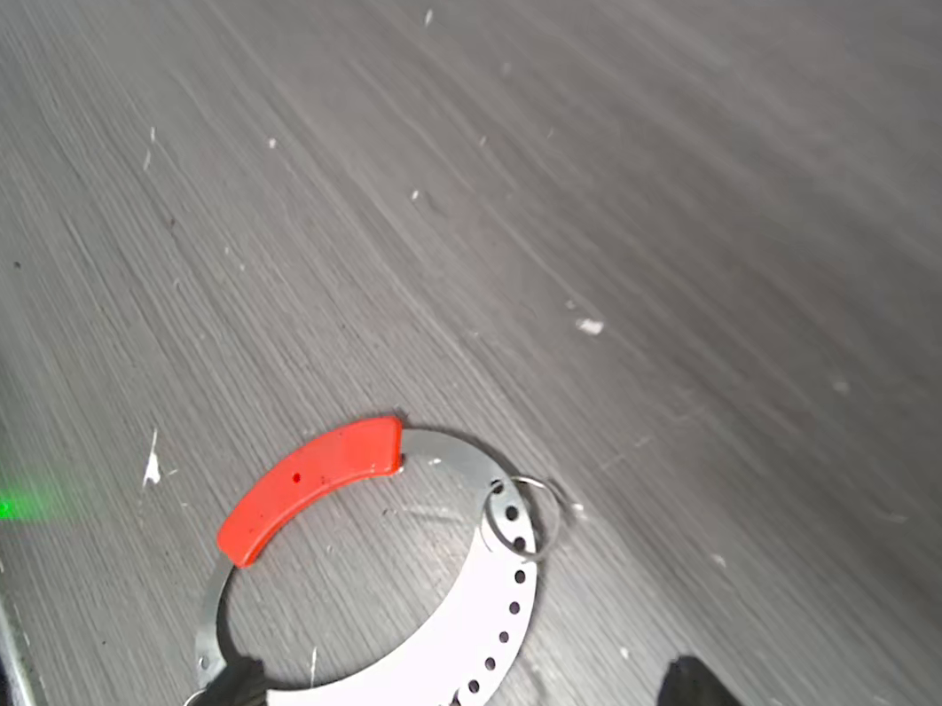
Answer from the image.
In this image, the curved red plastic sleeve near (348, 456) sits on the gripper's left.
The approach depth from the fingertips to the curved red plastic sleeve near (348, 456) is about 9.8 cm.
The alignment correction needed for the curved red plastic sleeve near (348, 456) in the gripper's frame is 3.6 cm left and 3.1 cm down.
